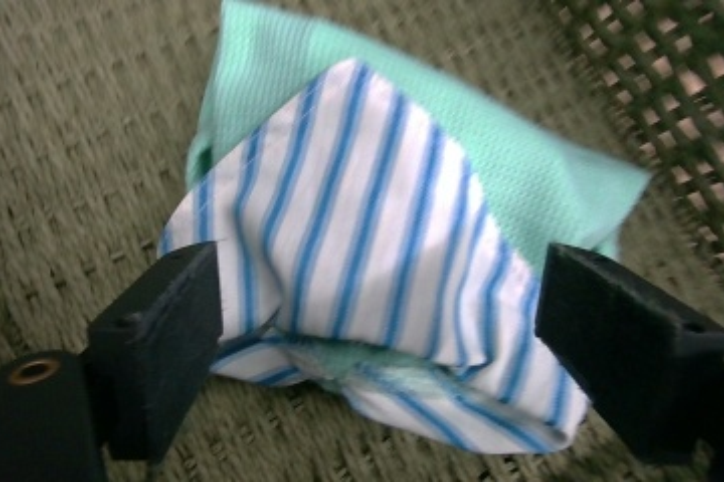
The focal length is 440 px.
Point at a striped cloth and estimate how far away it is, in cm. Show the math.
Pixel: (381, 286)
Endpoints: (262, 127), (442, 441)
Apparent size = √((442 - 262)² + (441 - 127)²) = 362 px
True size ≈ 12.5 cm
Distance from the camera = focal length · true size / apparent size = 440 · 12.5 / 362 = 15.2 cm
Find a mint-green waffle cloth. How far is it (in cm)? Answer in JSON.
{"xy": [562, 191], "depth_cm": 15.7}
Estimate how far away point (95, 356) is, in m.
0.063
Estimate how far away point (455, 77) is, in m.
0.192
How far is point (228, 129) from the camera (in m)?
0.165
